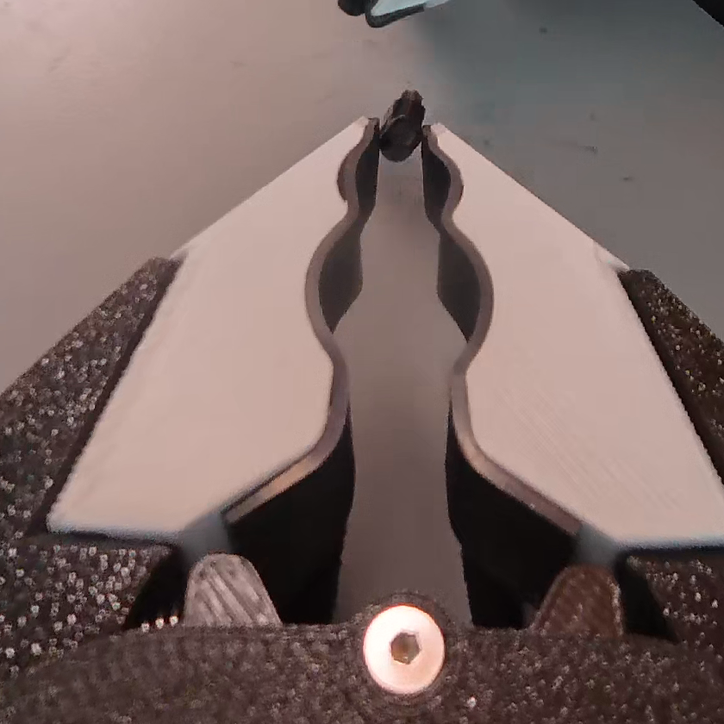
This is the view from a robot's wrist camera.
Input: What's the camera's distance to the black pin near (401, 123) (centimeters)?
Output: About 13.9 cm from the camera.
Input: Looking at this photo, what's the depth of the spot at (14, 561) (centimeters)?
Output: 6.9 cm from the camera.
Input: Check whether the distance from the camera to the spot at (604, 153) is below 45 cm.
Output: Yep
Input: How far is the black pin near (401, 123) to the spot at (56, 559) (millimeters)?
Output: Around 103 mm.
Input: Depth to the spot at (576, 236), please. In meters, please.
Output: It's about 0.098 m away.
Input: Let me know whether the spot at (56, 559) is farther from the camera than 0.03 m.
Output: Yep
